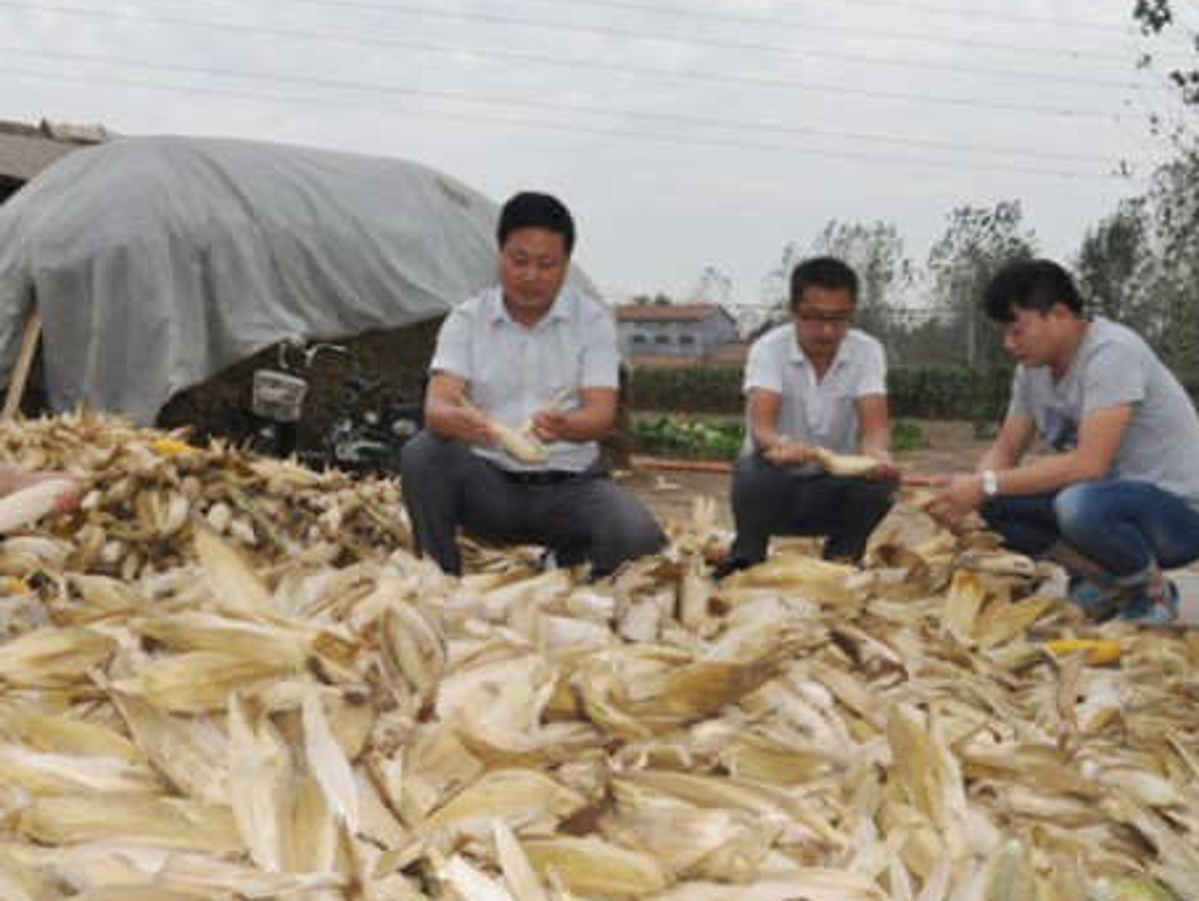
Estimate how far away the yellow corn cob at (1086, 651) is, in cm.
387.7
